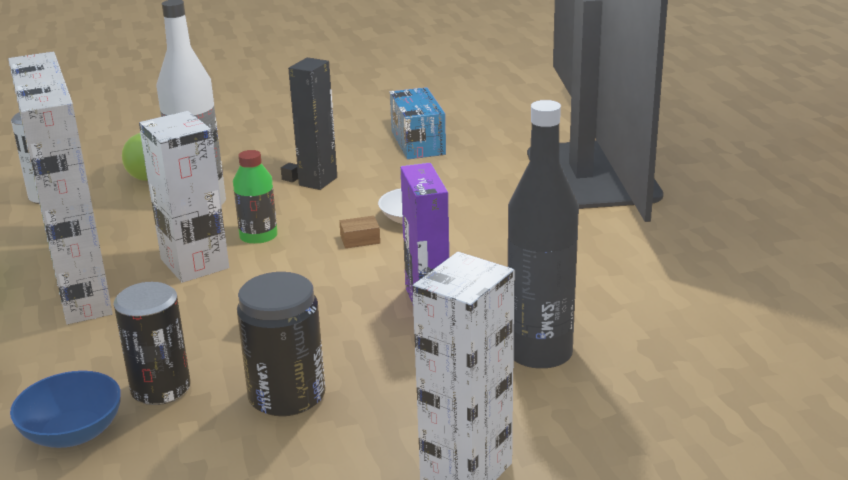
From the camera, how far is the jar near (281, 343)? Answer in inches. Round it. Digits only. -> 45
What's the camera depth reading for the monitor near (611, 98)? Answer in inches. Round it. Digits only. -> 60
How far back from the lens is the box near (423, 222)? Answer in inches. Round it. Digits only. -> 50
Is it the point at (529, 250) or the block near (359, 231) that's closer to the camera? -> point at (529, 250)
